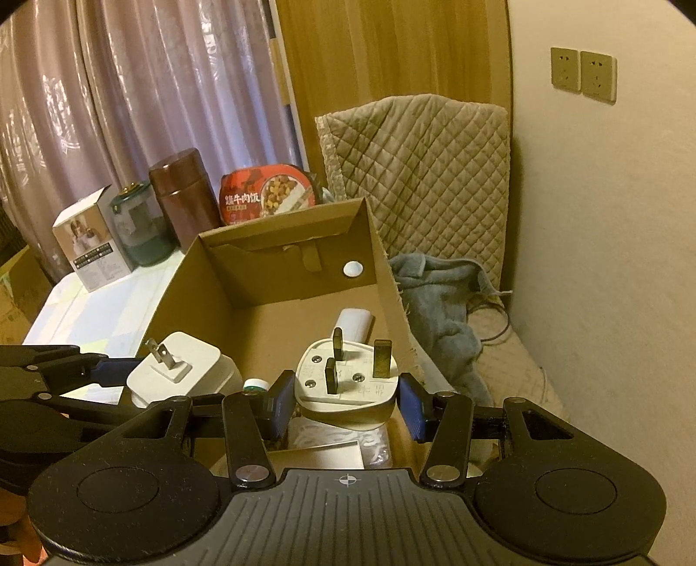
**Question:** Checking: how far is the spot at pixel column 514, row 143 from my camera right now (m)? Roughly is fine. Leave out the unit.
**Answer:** 0.66

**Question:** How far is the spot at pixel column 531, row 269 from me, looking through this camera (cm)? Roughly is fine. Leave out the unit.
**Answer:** 75

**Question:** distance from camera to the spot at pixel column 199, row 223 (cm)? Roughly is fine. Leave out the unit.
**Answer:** 57

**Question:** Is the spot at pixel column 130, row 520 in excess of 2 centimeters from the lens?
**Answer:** Yes.

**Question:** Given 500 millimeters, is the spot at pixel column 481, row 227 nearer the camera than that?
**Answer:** No.

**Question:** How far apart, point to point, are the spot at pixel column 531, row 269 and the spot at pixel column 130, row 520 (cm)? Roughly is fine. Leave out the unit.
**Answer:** 90

